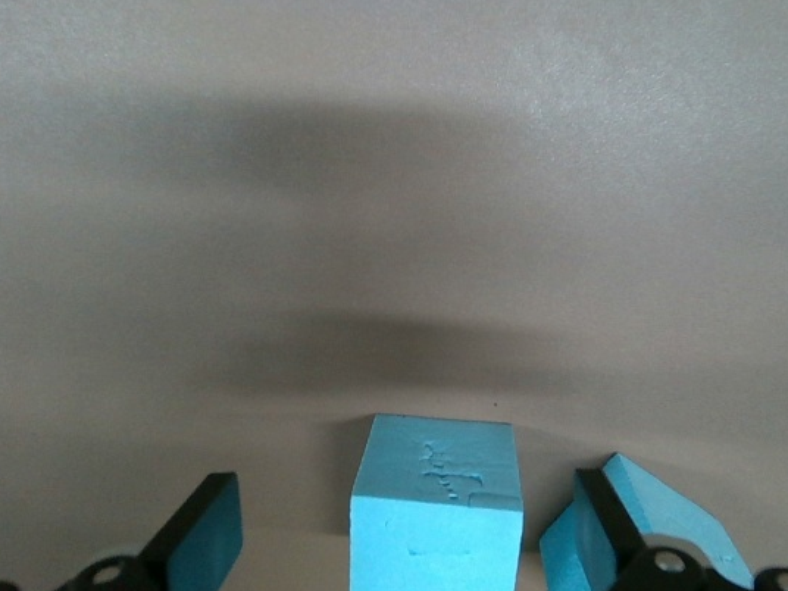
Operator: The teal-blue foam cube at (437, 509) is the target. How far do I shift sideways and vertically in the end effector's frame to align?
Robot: Right: 0.8cm / down: 3.0cm.
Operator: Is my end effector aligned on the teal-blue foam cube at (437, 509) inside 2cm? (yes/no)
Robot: No.
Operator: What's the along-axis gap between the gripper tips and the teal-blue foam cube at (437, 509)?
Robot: 3.5cm.
